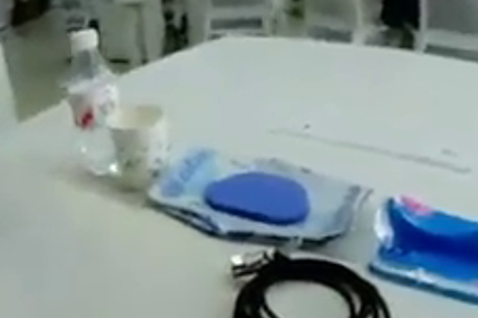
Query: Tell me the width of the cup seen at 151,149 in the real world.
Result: 5.7 centimetres
